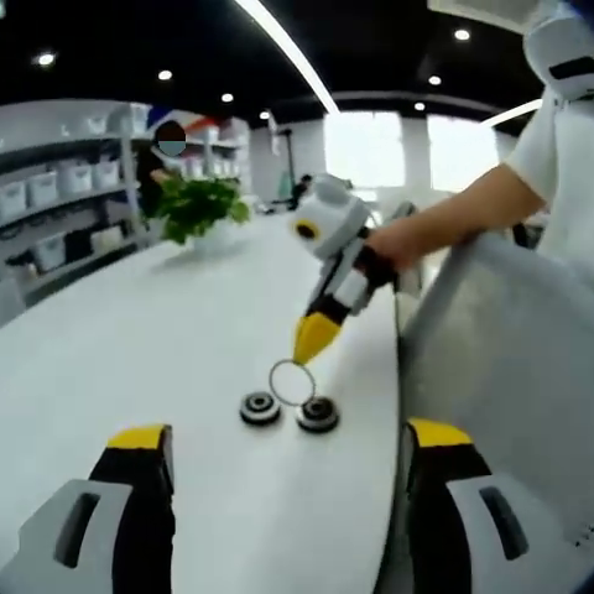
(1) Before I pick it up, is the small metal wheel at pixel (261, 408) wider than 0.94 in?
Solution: Yes
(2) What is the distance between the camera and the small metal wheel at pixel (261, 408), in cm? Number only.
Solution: 25.5
